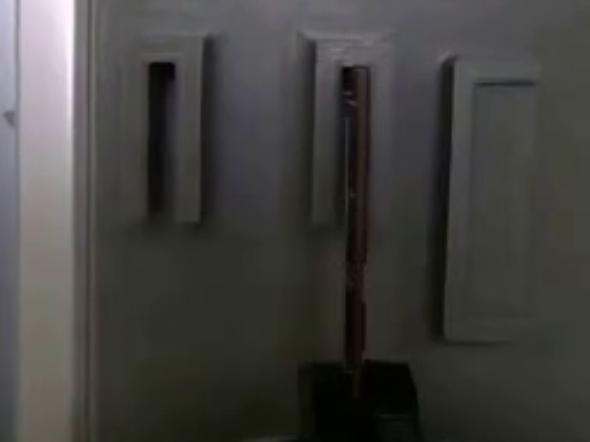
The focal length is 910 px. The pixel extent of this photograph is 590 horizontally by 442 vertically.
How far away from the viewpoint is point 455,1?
185 mm

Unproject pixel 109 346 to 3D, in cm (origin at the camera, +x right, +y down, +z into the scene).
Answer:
(-4.0, 2.7, 19.6)

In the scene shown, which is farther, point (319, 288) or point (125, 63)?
point (319, 288)

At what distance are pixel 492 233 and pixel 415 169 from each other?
20mm

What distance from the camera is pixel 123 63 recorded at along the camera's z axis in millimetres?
171

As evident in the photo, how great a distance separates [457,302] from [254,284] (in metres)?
0.042

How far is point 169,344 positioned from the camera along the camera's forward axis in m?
0.196

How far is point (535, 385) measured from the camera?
0.200 meters

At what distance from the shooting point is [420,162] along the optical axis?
18.9 cm

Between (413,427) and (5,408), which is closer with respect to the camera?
(413,427)

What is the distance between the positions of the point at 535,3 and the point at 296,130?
56mm

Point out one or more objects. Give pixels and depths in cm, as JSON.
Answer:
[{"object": "grey fixture plate", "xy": [233, 321], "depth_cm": 19.5}]

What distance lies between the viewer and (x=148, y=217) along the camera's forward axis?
190 millimetres

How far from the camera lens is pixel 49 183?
0.649 feet

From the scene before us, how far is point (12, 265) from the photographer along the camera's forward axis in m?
0.202

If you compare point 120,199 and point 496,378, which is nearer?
point 120,199

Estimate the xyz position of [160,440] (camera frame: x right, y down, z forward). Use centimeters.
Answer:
(-2.9, 4.7, 20.0)

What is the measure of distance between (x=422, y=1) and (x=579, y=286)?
0.069m
